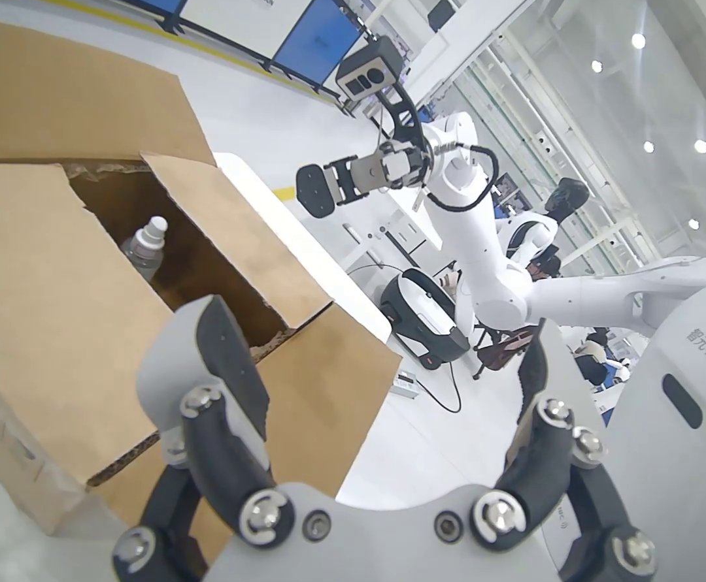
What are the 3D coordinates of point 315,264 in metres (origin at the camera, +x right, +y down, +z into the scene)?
(-0.090, -0.063, 0.779)

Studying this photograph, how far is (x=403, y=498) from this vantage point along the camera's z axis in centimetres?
137.4

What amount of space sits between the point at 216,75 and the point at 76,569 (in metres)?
3.307

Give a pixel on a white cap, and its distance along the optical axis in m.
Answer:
(146, 243), 0.329 m

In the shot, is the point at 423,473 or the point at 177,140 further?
the point at 423,473

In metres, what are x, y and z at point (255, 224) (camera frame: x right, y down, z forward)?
(-0.116, -0.080, 0.391)

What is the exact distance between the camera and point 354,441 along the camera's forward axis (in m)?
0.272

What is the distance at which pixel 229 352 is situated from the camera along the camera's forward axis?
0.103m

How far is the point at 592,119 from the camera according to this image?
505.5 cm

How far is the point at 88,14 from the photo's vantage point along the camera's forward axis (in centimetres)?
186.4

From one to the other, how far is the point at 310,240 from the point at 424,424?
1.462 m

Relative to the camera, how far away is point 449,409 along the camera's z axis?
6.807 ft

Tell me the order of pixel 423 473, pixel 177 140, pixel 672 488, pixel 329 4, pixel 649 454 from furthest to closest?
1. pixel 329 4
2. pixel 423 473
3. pixel 177 140
4. pixel 649 454
5. pixel 672 488

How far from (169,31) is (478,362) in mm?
3820

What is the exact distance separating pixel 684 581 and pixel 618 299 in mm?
360

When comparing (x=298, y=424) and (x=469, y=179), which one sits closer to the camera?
(x=298, y=424)

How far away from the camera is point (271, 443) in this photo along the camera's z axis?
9.27 inches

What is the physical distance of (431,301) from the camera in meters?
2.144
